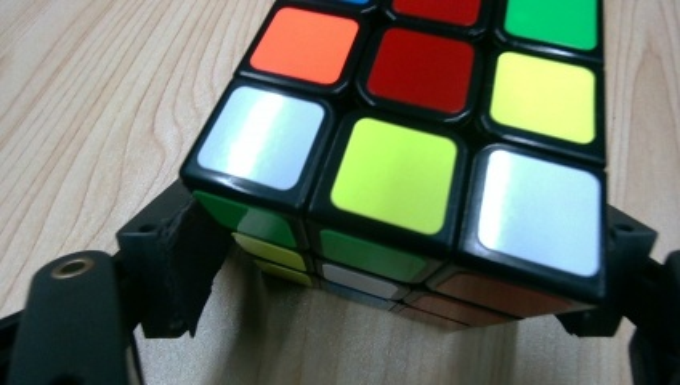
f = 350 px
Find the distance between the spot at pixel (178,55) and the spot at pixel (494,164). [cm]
12.8
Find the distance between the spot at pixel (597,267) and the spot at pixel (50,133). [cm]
15.2
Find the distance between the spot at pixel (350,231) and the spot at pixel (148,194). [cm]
8.6
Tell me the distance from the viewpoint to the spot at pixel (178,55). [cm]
13.2
